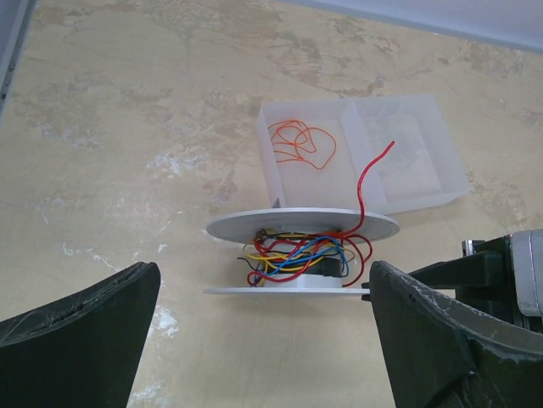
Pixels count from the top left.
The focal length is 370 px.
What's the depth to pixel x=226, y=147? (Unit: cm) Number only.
53.3

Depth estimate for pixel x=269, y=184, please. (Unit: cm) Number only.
51.0

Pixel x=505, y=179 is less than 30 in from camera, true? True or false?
True

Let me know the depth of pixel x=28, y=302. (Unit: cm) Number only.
41.4

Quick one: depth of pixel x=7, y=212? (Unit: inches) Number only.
17.4

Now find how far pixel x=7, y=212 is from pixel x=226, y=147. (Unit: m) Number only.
0.284

